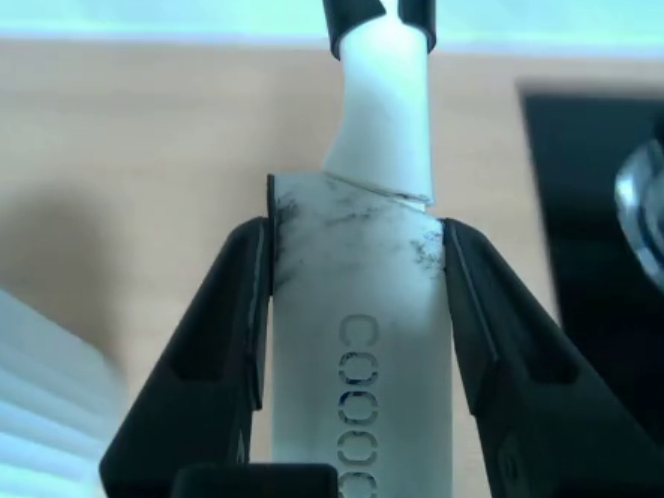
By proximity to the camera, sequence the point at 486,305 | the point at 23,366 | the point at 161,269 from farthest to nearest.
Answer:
the point at 161,269 > the point at 23,366 > the point at 486,305

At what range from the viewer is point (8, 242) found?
482 mm

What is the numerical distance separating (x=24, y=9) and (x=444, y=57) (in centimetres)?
51.4

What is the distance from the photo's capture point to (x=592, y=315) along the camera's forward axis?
0.417 metres

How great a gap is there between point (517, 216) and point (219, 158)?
309mm

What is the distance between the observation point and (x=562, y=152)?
0.514m

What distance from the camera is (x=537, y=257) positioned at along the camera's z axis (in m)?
0.448

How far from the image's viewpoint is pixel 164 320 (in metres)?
0.438

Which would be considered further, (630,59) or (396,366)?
(630,59)

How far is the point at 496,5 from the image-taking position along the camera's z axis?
545 millimetres

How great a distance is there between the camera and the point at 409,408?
0.392ft

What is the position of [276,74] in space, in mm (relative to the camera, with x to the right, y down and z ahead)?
(-65, -204, 570)

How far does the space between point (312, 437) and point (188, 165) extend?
17.65 inches

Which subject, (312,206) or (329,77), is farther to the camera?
(329,77)

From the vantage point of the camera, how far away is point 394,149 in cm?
13.0

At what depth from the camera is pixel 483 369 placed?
92 mm

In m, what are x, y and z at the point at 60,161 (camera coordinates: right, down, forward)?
(-0.300, -0.097, 0.532)

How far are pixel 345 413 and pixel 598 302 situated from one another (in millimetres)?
379

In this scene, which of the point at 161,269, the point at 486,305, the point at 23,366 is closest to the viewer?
the point at 486,305

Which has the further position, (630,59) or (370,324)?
(630,59)

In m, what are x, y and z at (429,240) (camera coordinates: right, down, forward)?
(0.025, -0.002, 0.126)

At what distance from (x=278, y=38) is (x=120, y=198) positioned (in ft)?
0.895

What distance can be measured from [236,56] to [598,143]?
0.418 m
